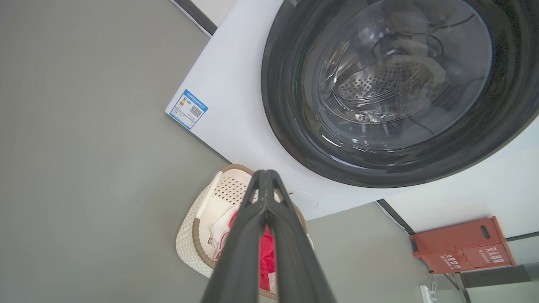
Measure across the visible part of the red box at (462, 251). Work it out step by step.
True size: about 28.2 cm
Edges: (456, 224), (467, 271)
Apparent size = sqrt((467 - 456)^2 + (271 - 224)^2) = 48 px
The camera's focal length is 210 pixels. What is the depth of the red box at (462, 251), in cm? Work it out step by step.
Distance from the camera = focal length * true size / apparent size = 210 * 28.2 / 48 = 123.4 cm
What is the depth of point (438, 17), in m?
0.310
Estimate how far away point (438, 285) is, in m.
1.394
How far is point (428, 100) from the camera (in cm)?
41.6
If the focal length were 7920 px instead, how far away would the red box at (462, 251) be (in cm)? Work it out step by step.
Distance from the camera = focal length * true size / apparent size = 7920 * 28.2 / 48 = 4653.0 cm
